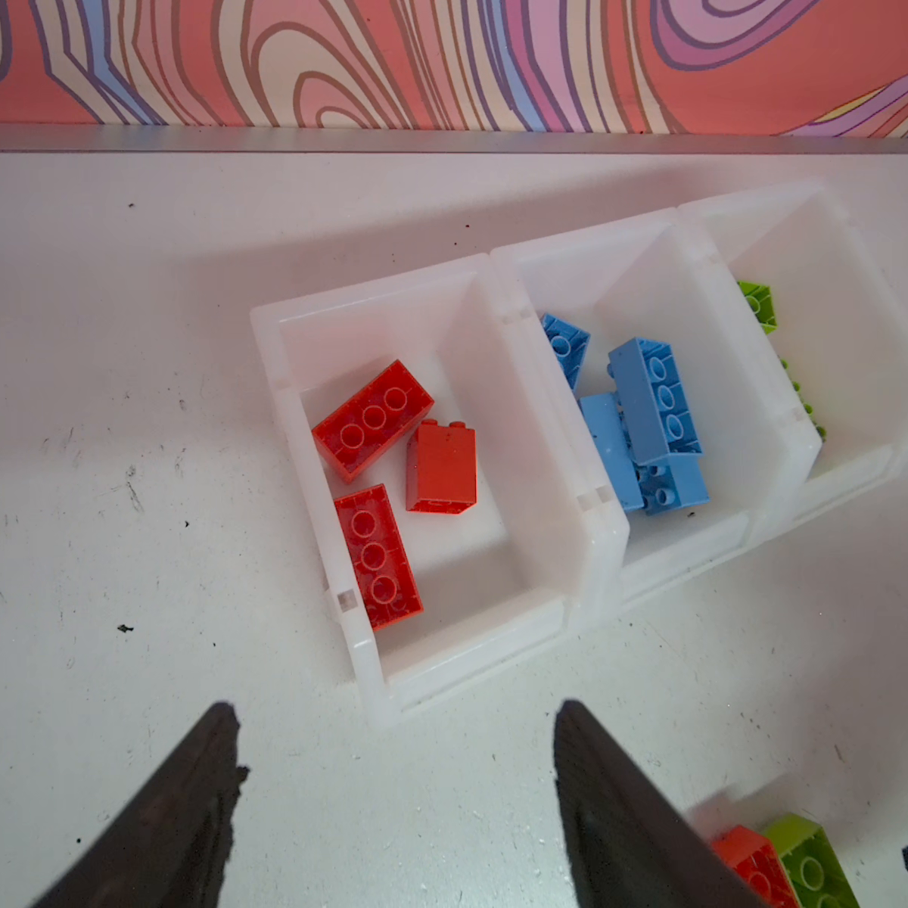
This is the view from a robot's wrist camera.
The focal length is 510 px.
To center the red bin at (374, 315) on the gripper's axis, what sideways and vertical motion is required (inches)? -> left by 0.3 in; up by 1.2 in
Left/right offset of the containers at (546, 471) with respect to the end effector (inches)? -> right by 2.8 in
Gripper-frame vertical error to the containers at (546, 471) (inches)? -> down by 1.1 in
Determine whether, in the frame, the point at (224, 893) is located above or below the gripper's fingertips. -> below
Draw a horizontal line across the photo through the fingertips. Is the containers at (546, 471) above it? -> yes
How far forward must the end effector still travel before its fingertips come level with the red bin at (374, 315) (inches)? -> 7.3 in
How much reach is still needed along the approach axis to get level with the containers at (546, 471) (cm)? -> 14.5 cm
